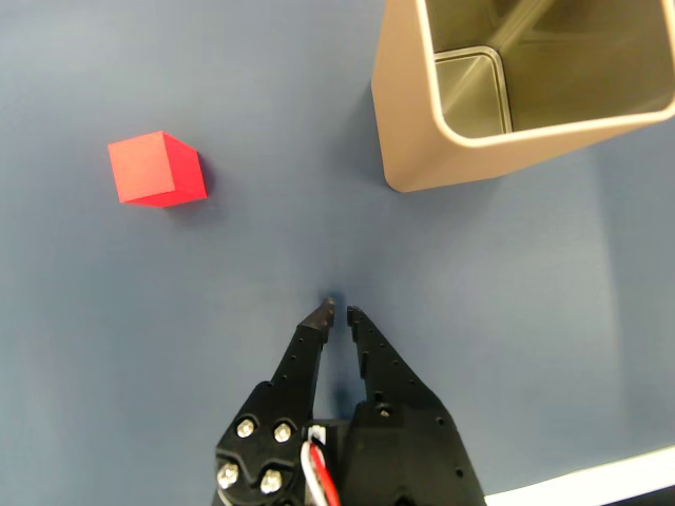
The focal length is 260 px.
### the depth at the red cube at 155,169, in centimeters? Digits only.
12

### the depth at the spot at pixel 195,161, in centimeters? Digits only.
15

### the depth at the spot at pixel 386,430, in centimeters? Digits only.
7

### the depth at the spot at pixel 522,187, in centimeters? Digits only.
15

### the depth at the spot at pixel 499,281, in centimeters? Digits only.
15

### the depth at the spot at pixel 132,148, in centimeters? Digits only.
12

